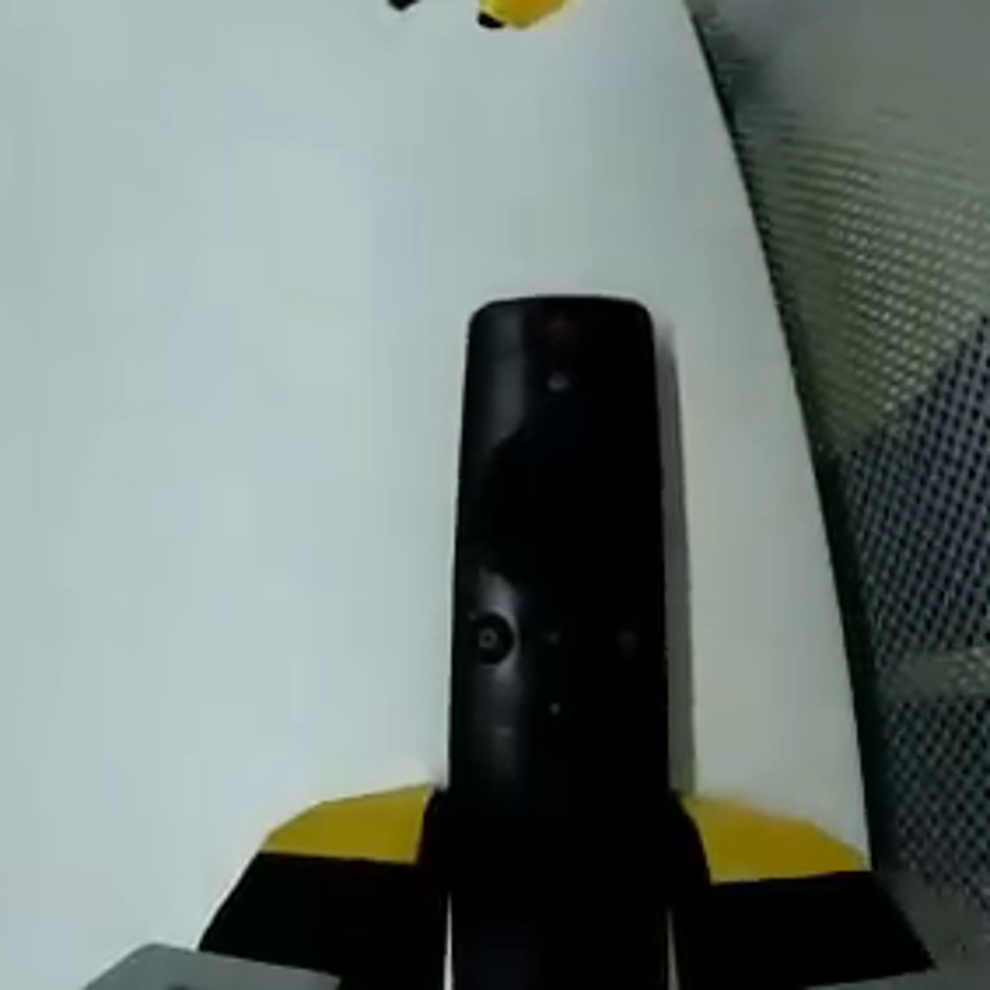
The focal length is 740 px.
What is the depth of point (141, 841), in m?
0.119
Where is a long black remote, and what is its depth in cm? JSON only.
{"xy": [554, 806], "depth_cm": 10.2}
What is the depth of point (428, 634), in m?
0.137
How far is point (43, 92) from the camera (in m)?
0.207
